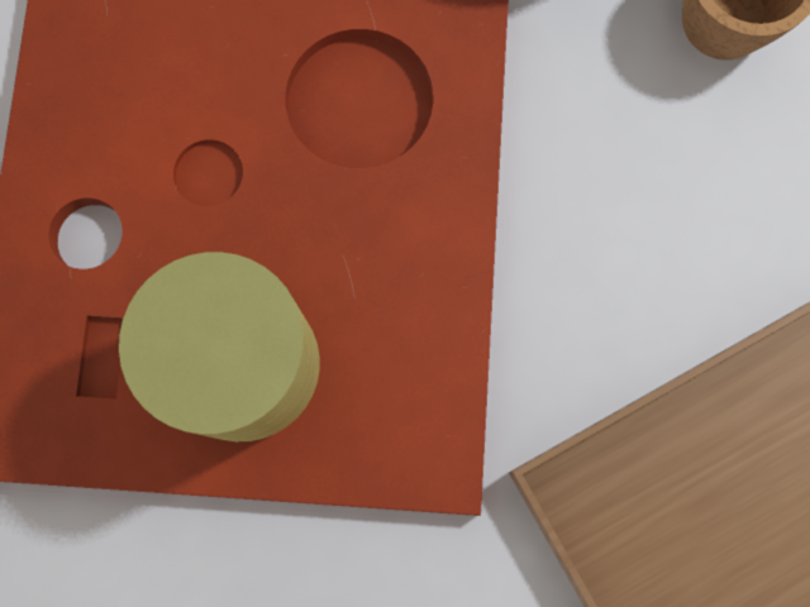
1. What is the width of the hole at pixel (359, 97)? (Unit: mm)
53 millimetres
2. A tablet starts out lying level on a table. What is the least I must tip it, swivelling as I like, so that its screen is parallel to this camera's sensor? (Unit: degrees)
11 deg
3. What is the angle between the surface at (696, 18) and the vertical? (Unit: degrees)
10 deg
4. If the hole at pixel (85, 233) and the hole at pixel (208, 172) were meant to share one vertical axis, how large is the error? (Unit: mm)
48 millimetres
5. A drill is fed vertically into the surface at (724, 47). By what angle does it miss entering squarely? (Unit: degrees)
78 deg
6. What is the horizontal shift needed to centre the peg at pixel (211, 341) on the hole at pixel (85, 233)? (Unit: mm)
73 millimetres
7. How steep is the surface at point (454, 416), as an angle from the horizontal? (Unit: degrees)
0 deg
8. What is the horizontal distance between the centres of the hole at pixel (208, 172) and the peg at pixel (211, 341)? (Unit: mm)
70 millimetres
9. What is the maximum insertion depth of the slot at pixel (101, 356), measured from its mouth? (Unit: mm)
4 millimetres
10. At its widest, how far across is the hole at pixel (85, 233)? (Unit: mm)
26 millimetres
